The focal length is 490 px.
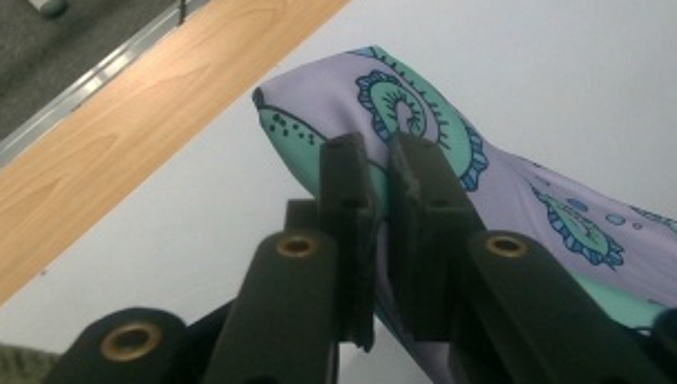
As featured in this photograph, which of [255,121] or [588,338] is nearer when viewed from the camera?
[588,338]

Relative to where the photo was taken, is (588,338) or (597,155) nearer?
(588,338)

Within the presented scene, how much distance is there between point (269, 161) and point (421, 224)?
234 mm

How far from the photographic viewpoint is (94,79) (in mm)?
1184

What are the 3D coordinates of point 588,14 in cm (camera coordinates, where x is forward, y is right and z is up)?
(34.1, 17.3, 12.3)

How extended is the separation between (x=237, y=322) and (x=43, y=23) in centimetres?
148.4

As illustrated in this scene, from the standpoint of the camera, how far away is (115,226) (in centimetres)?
29.9

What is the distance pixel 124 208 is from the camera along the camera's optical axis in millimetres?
304

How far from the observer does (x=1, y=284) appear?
0.31 meters

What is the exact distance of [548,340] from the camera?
5.9cm

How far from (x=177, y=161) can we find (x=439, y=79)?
18.0 centimetres

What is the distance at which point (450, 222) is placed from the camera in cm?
8.5

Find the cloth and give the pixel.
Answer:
(550, 222)

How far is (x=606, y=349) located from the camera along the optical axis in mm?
57

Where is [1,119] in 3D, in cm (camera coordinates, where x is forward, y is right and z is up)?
(115.0, -79.4, 17.0)

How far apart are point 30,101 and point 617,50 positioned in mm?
1253

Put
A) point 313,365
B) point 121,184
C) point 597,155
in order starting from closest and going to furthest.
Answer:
1. point 313,365
2. point 597,155
3. point 121,184

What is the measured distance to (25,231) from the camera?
32.6cm
